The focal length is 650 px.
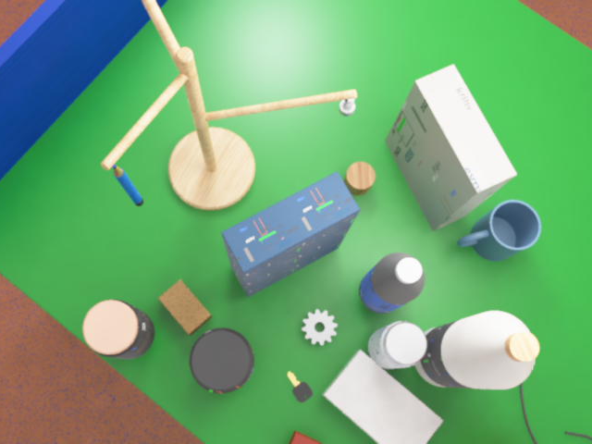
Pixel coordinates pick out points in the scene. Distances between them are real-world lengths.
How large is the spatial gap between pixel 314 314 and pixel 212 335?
170mm

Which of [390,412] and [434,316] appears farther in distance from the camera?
[434,316]

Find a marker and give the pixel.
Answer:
[128, 186]

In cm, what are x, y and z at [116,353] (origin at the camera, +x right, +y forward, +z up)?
(-23.3, 83.2, -17.1)

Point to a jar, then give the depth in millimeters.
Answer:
(118, 330), 823 millimeters

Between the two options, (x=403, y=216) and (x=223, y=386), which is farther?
(x=403, y=216)

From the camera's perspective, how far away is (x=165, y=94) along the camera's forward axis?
26.27 inches

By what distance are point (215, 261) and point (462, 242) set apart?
37.0 centimetres

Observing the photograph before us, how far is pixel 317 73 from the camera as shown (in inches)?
42.07

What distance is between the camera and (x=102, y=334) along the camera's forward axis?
32.31 inches

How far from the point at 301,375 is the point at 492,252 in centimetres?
33.6

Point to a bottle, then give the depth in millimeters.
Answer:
[479, 352], 716 millimeters

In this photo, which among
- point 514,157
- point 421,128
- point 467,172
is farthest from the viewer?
point 514,157

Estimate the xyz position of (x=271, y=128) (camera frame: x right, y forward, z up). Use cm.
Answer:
(-4.0, 104.2, 15.1)

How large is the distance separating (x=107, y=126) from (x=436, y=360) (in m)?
0.615

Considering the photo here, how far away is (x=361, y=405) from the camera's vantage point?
913 millimetres

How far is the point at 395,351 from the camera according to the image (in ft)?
2.751

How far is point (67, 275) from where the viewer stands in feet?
3.182

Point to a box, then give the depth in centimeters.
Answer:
(380, 403), 91.5 centimeters

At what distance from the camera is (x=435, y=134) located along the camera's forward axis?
848mm

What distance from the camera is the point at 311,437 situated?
0.930m
